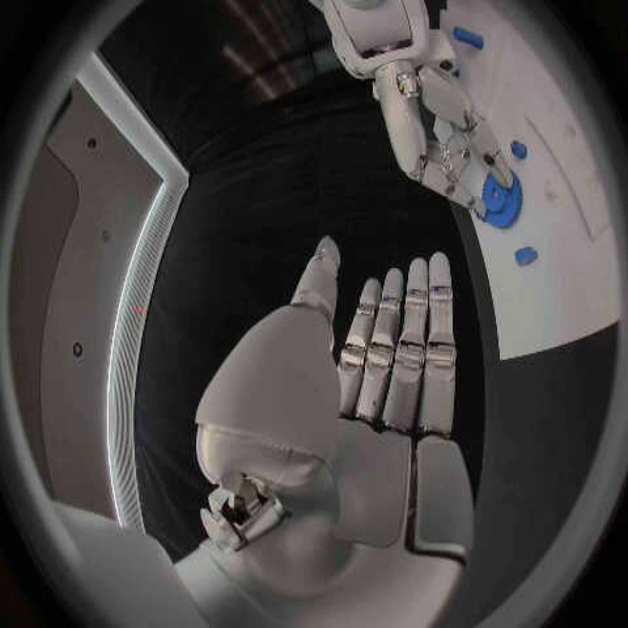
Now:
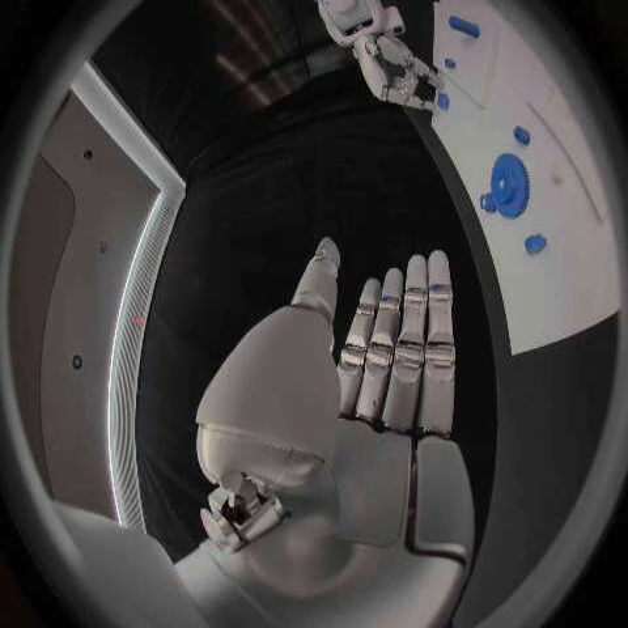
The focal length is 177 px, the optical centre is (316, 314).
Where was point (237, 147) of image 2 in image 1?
[241, 140]
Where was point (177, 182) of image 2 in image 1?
[180, 172]
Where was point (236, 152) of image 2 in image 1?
[239, 145]
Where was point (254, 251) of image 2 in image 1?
[255, 246]
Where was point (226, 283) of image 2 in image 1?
[228, 276]
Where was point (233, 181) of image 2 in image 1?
[236, 174]
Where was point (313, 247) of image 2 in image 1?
[313, 246]
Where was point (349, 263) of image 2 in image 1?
[350, 263]
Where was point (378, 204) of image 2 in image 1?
[379, 205]
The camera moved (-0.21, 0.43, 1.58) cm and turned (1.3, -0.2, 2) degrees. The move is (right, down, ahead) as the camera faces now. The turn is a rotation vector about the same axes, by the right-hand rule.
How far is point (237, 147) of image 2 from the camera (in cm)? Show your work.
Match in image 1: (241, 140)
Lens distortion: too large to triangulate
Depth by eye ~ 116.1 cm
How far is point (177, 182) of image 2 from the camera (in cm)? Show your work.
Match in image 1: (180, 172)
Lens distortion: too large to triangulate
Depth by eye ~ 123.1 cm
